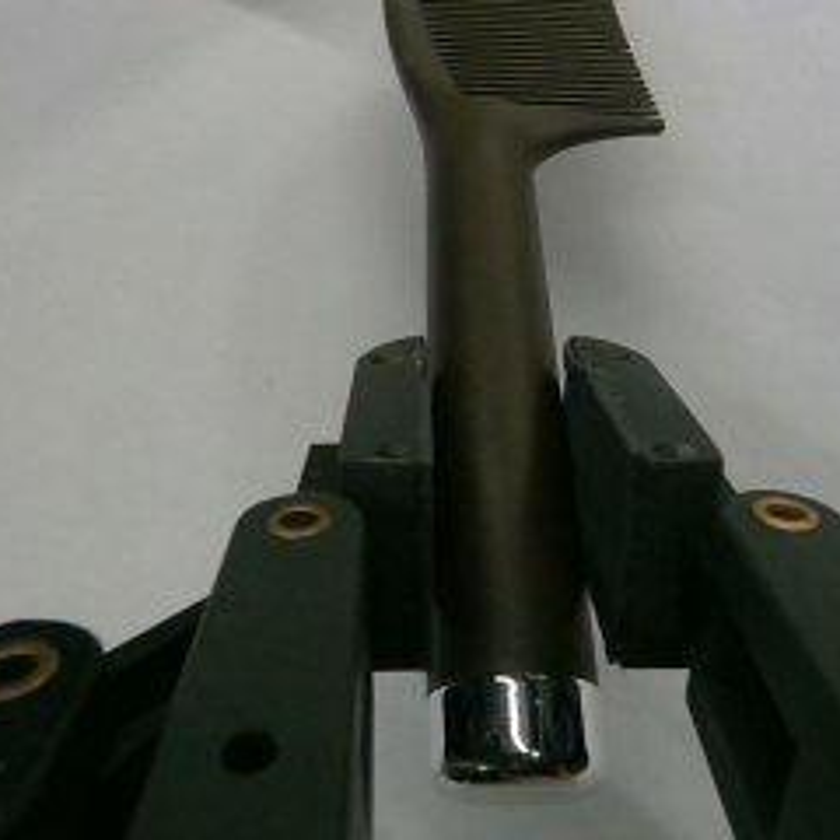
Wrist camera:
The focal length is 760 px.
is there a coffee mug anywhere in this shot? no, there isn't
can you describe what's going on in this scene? A black robotic gripper has its two jaws on either side of the handle of a dark brown comb. The comb's teeth are at the top of the view and its shiny silver end points toward the bottom. Everything is set against a plain, pale grey-white surface.
How long is the chrome end cap at x=509, y=726 in reality? Approx. 1.4 centimeters
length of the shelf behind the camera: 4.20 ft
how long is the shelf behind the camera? 4.20 ft
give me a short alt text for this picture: A dark brown comb with a shiny end sits between the jaws of a black gripper over a pale surface.
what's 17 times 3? 51
